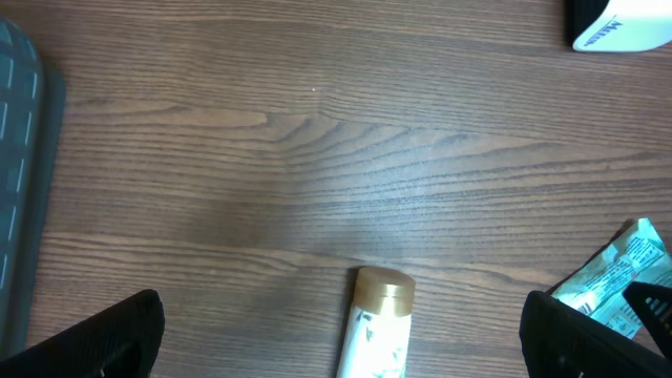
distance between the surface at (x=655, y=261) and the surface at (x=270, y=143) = 369 millimeters
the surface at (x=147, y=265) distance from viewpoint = 299 millimeters
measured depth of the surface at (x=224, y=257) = 302 millimeters
